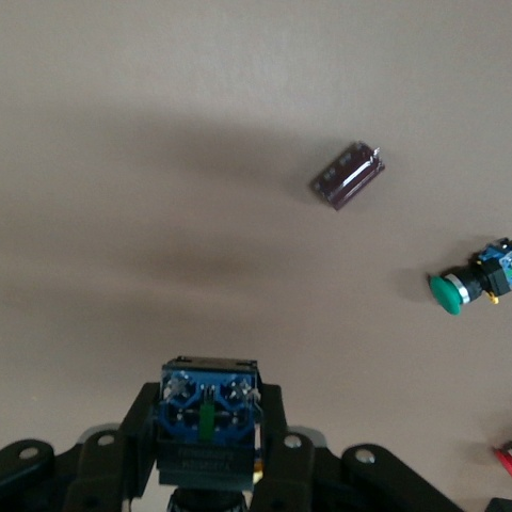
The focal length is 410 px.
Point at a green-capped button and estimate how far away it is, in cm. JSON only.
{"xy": [480, 281], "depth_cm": 35.4}
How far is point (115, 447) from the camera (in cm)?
11.4
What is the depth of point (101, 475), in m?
0.101
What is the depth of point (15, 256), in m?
0.372
